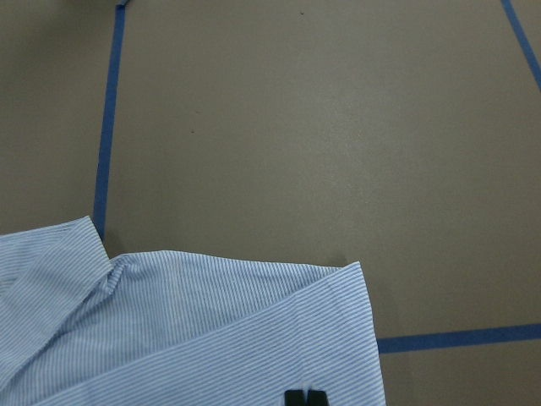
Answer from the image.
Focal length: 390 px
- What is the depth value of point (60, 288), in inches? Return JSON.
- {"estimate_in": 11}
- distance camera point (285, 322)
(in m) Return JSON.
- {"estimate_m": 0.27}
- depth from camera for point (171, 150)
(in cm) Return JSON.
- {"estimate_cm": 33}
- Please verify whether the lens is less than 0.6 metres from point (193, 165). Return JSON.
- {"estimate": true}
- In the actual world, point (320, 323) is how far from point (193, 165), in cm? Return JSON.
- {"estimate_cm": 16}
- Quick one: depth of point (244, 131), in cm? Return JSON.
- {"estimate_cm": 34}
